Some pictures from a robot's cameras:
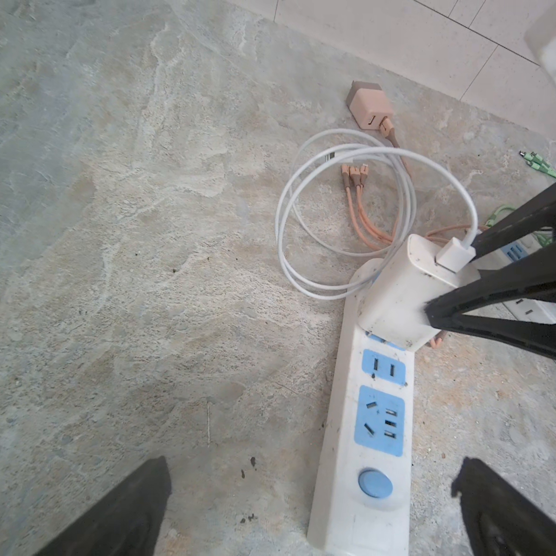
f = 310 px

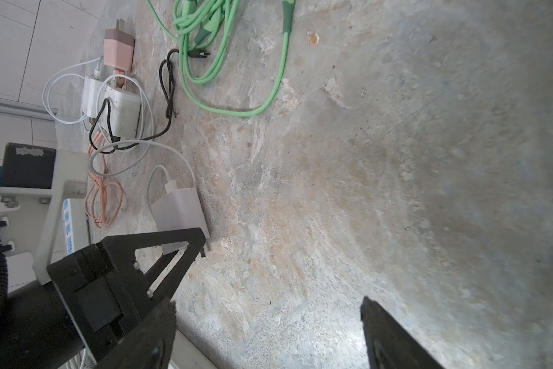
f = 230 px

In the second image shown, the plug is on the left.
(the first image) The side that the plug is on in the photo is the right.
